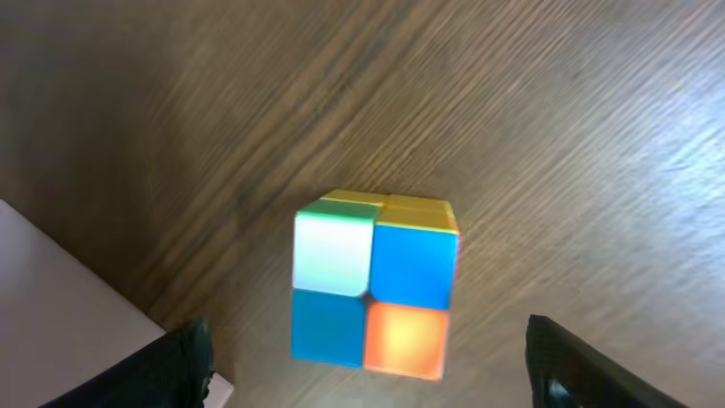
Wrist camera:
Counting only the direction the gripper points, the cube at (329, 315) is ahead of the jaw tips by 2 centimeters.
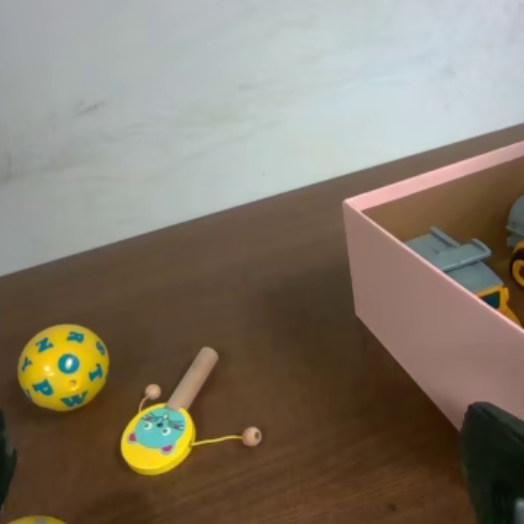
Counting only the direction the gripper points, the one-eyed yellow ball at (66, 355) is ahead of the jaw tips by 20 centimeters.
